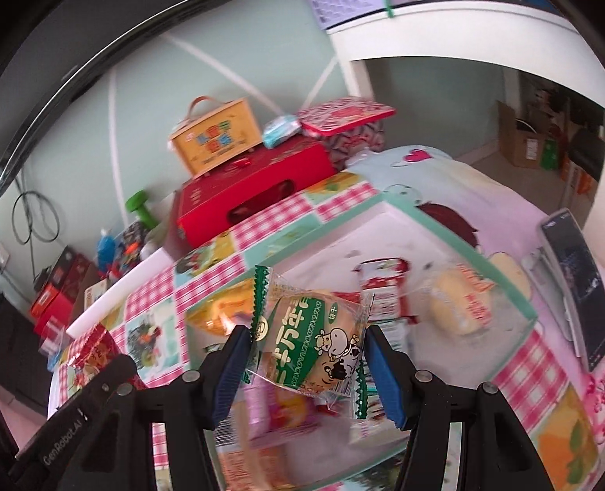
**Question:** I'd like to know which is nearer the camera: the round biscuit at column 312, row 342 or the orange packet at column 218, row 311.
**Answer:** The round biscuit, by the look of it.

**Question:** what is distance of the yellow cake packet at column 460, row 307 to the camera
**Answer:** 13.1 cm from the camera.

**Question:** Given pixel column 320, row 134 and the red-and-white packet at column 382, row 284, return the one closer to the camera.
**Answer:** That would be the red-and-white packet at column 382, row 284.

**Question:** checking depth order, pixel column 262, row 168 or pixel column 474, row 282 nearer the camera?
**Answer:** Pixel column 474, row 282 is closer to the camera.

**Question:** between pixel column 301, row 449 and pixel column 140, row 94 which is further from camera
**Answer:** Looks like pixel column 140, row 94.

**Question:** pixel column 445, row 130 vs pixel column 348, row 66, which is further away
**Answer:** Pixel column 445, row 130 is further away.

